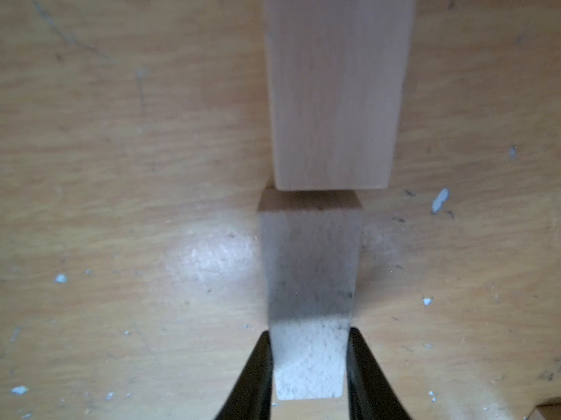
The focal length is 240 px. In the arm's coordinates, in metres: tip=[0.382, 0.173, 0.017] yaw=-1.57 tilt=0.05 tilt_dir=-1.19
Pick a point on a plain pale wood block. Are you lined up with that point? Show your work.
Plain pale wood block: at (316, 328)
Spot straight below the gripper: (304, 342)
Error right in the image ≈ 0.003 m
Error up in the image ≈ 0.019 m
Image right, in the arm's axes = (cos(yaw), sin(yaw)) = (cos(-1.57), sin(-1.57)) = (0.001, -1.000)
Image up, in the arm's axes = (-sin(yaw), cos(yaw)) = (1.000, 0.001)
Move = error right × image right + error up × image up = 0.003 × (0.001, -1.000) + 0.019 × (1.000, 0.001) = (0.019, -0.003) m
New position = tip + move = (0.382, 0.173) + (0.019, -0.003) = (0.401, 0.170) m
Length of the move = √(0.019² + (-0.003)²) = 0.019 m
Lined up (within 0.02 m)? 0.019 < 0.02, so yes
